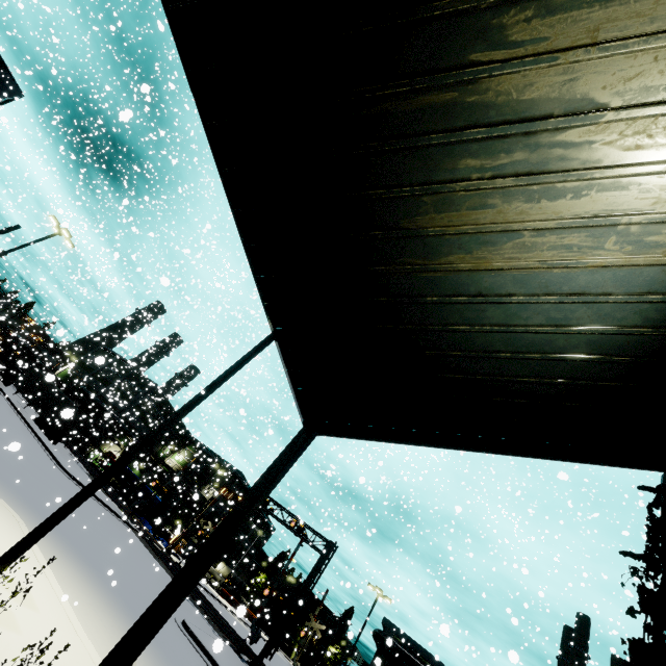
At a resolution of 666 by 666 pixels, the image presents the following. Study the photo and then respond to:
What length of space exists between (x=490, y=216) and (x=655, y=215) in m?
1.53

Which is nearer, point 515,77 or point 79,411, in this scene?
point 515,77

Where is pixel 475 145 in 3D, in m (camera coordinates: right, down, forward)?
(1.41, -1.87, 3.31)

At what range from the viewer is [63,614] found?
7.16 m

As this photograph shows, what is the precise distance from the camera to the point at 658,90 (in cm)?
279

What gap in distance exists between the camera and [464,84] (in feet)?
9.98

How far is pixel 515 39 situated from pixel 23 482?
2066 cm

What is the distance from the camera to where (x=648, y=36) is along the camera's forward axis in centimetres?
262

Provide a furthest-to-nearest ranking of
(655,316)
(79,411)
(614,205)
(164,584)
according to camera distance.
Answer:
(79,411)
(164,584)
(655,316)
(614,205)

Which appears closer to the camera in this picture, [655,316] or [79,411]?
[655,316]

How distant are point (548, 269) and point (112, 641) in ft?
43.7

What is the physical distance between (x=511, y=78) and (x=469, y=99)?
35 cm

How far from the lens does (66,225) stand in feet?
24.4

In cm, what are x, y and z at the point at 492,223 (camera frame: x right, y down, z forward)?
(179, -123, 372)

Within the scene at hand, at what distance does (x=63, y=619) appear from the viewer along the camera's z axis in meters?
6.99

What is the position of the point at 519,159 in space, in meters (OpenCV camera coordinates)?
(1.85, -1.72, 3.30)

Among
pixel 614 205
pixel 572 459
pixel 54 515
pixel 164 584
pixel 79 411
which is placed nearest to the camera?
pixel 614 205

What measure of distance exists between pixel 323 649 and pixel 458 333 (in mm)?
105483

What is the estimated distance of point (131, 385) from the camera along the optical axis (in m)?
62.6

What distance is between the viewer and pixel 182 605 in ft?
70.9

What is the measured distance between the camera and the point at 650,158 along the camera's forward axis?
307cm

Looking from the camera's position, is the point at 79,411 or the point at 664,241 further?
the point at 79,411

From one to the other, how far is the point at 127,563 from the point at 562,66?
986 inches
